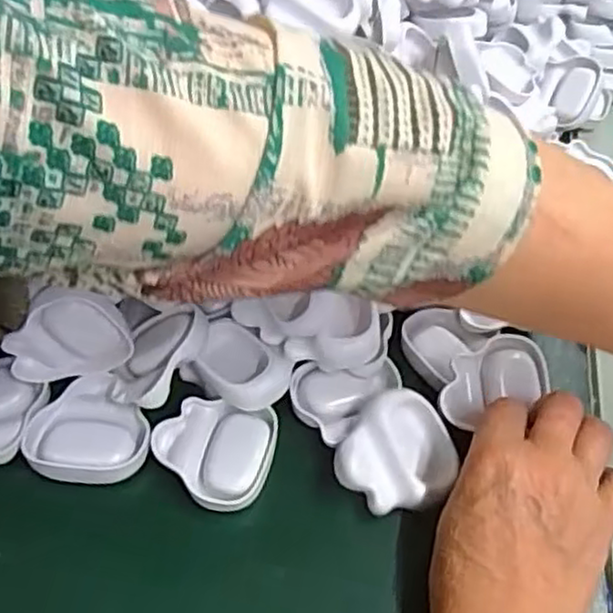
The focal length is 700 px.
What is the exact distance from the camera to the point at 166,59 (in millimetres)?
227

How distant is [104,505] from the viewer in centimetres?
37.0

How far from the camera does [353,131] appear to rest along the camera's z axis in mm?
252

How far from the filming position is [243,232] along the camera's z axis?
0.829 ft

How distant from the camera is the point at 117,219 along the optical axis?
9.27 inches

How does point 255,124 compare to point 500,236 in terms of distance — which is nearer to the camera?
point 255,124

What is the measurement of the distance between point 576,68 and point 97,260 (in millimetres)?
472

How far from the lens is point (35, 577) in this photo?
344 millimetres

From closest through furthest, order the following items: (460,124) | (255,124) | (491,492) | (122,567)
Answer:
(255,124) → (460,124) → (491,492) → (122,567)

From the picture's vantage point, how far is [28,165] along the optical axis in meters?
0.211

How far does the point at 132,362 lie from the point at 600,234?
0.258 metres

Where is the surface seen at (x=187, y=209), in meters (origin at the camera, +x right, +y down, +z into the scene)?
(-0.041, -0.033, 0.241)

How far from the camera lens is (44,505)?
36.4 cm

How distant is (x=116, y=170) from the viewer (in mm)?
223

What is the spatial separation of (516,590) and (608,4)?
563 mm

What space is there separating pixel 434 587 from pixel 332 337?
13.5 cm

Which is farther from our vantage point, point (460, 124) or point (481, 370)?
point (481, 370)

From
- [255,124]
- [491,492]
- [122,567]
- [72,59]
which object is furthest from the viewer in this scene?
[122,567]

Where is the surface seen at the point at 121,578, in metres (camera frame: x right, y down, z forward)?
(-0.091, 0.133, 0.350)

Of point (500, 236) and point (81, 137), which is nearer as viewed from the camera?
point (81, 137)

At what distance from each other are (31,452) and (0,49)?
0.230 meters

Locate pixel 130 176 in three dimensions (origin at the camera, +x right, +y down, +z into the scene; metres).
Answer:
(-0.056, -0.042, 0.225)

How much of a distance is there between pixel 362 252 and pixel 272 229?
3.8 centimetres
